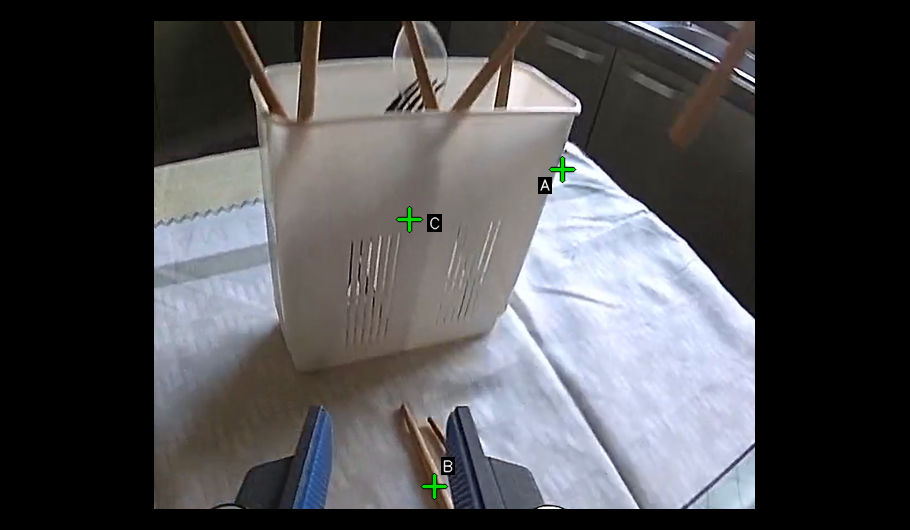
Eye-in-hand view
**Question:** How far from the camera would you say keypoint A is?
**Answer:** Roughly 51.6 centimetres from the viewpoint.

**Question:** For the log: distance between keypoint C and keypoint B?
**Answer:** My estimate is 13.2 centimetres.

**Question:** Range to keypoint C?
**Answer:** Keypoint C sits about 22.9 centimetres away.

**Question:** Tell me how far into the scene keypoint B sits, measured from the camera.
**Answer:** 24.1 centimetres.

